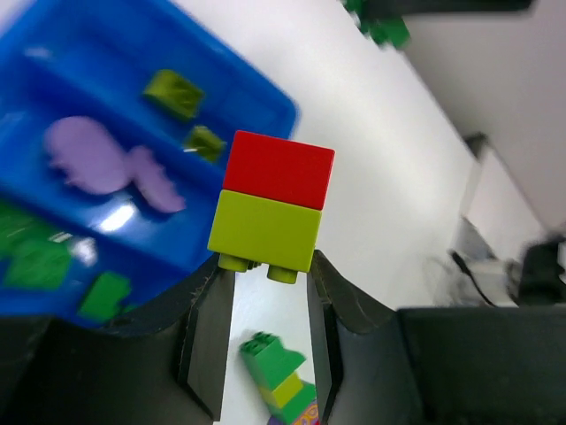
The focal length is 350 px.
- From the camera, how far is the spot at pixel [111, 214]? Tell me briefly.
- In this image, the depth of the spot at pixel [111, 214] is roughly 290 mm.
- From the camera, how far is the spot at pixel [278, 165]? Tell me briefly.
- In this image, the depth of the spot at pixel [278, 165] is roughly 106 mm.
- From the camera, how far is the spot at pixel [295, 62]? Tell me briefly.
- In this image, the depth of the spot at pixel [295, 62] is roughly 443 mm.
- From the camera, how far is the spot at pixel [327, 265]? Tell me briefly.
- In this image, the depth of the spot at pixel [327, 265] is roughly 119 mm.
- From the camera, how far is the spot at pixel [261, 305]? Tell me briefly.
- In this image, the depth of the spot at pixel [261, 305] is roughly 360 mm.
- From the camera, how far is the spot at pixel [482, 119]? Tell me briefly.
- In this image, the depth of the spot at pixel [482, 119] is roughly 661 mm.
